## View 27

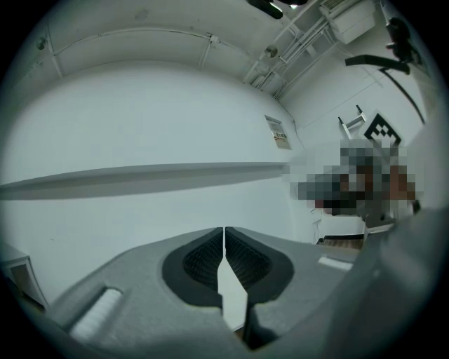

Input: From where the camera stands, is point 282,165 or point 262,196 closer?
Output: Point 262,196.
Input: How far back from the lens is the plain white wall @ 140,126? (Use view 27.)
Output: Around 571 millimetres.
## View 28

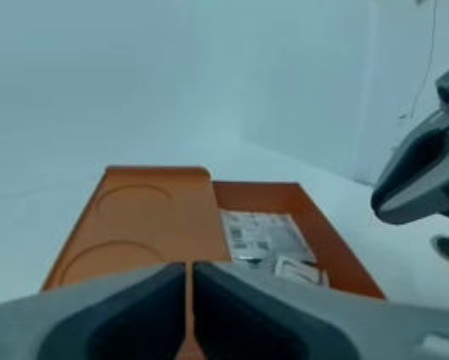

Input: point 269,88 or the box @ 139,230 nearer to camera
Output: The box @ 139,230.
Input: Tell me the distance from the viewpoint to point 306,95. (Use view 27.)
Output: Around 1295 millimetres.
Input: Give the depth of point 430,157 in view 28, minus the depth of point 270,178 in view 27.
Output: -958 millimetres.
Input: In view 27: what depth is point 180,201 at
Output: Around 711 millimetres.
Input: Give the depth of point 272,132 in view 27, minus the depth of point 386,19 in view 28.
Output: 258 millimetres.
